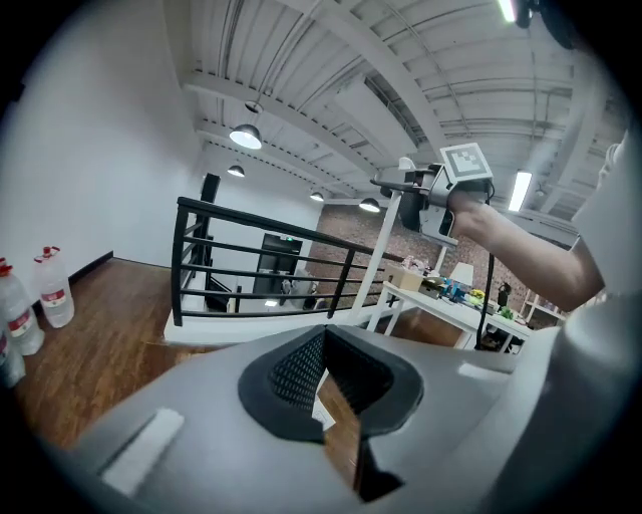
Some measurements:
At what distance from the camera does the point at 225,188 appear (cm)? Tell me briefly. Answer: 469 centimetres from the camera.
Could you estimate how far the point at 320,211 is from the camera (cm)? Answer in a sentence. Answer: The camera is 718 centimetres from the point at 320,211.
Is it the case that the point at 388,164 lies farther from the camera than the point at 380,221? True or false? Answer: false
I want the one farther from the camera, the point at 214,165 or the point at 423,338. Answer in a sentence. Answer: I'd go with the point at 214,165.
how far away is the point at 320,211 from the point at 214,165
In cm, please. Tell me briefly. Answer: approx 486 centimetres
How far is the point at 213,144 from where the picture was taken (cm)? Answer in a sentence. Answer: It's 394 centimetres away.
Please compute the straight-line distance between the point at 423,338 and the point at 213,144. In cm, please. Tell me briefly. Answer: approx 761 centimetres
